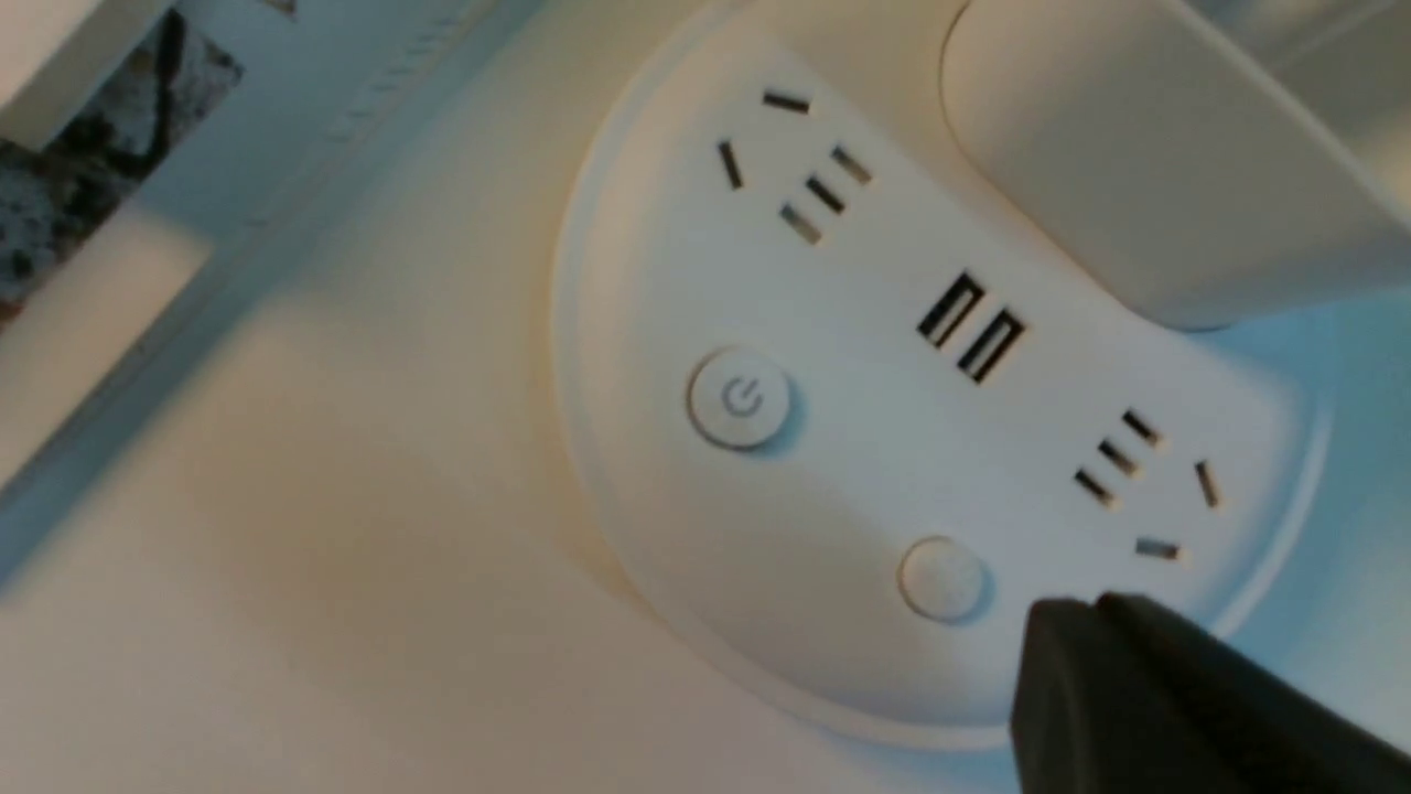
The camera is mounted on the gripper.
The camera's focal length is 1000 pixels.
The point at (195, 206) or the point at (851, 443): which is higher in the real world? the point at (851, 443)
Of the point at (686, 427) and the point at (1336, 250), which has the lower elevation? the point at (686, 427)
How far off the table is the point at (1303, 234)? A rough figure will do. 7 cm
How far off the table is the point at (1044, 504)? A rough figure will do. 3 cm
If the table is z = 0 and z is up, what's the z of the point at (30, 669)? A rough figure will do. 0 cm
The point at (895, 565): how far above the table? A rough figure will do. 3 cm
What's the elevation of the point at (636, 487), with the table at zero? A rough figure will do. 3 cm
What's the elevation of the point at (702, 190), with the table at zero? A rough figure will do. 3 cm
